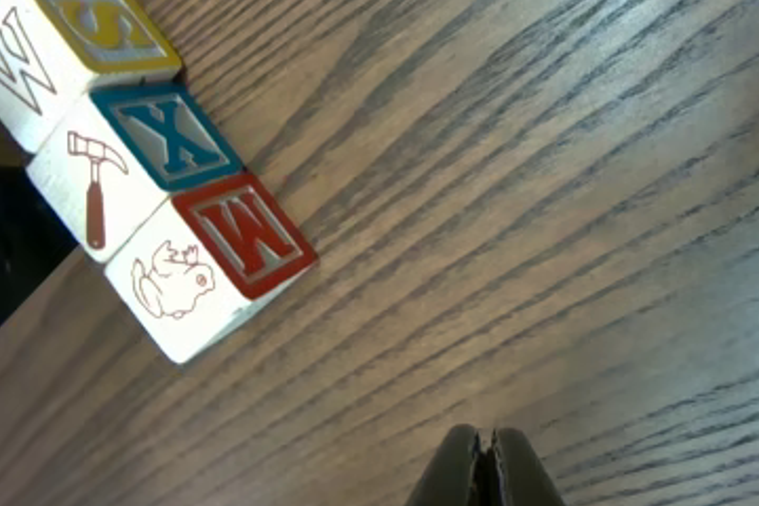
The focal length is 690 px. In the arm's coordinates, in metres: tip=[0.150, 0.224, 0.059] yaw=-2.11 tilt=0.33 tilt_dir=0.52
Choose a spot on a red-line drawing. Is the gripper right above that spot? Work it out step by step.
Red-line drawing: at (173, 283)
Where the gripper would land: (569, 290)
Offset right in the picture ≈ -0.085 m
Offset up in the picture ≈ 0.003 m
Picture right, in the arm's axes = (cos(yaw), sin(yaw)) = (cos(-2.11), sin(-2.11)) = (-0.513, -0.858)
Picture up, in the arm's axes = (-sin(yaw), cos(yaw)) = (0.858, -0.513)
Move = offset right × picture right + offset up × picture up = -0.085 × (-0.513, -0.858) + 0.003 × (0.858, -0.513) = (0.046, 0.071) m
New position = tip + move = (0.150, 0.224) + (0.046, 0.071) = (0.196, 0.295) m
Length of the move = √(0.046² + 0.071²) = 0.085 m
Lined up (within 0.02 m)? 0.085 ≥ 0.02, so no
